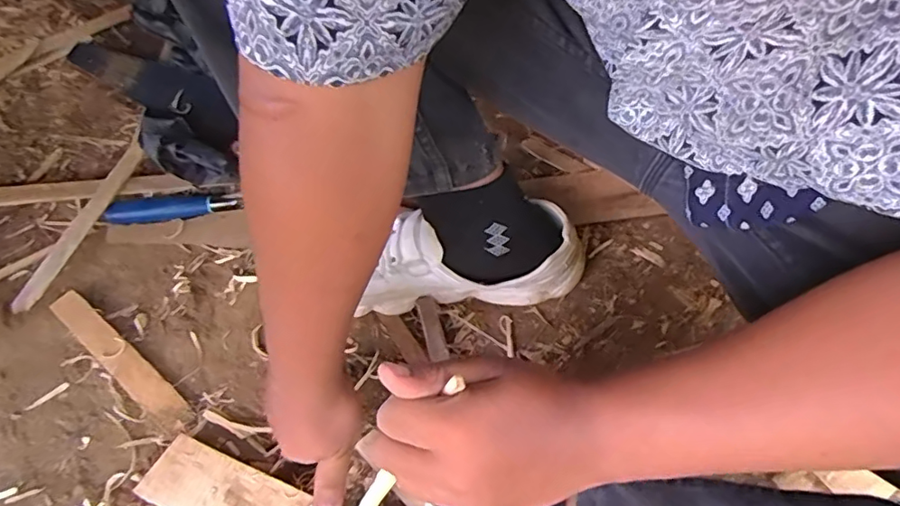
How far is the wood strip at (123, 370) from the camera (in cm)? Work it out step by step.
Endpoints: (58, 299), (185, 426)
Physical span: about 17.2 cm
Span in the image = sqrt((185 - 58)^2 + (426 - 299)^2) = 180 px
Focal length: about 550 px
Depth = focal length * physical span / span in the image = 550 * 17.2 / 180 = 52.6 cm
